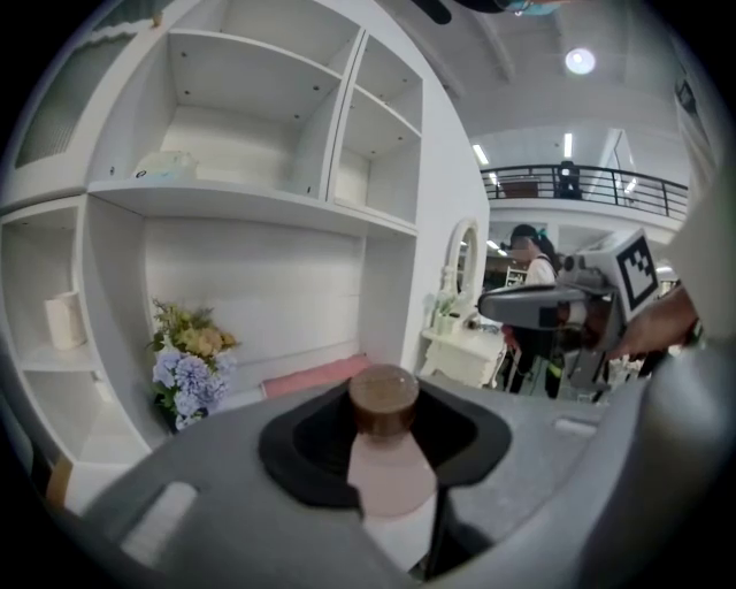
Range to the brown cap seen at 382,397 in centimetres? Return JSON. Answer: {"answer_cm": 8.3}
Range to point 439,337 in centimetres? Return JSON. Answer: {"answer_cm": 100.4}
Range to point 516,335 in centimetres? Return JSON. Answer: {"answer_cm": 16.1}
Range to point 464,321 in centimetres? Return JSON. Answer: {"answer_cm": 115.7}
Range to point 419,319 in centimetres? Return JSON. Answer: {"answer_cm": 105.0}
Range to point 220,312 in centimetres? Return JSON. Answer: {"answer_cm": 38.3}
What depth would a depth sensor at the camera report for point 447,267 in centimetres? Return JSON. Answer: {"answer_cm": 110.7}
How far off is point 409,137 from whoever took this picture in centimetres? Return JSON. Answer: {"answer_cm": 41.9}
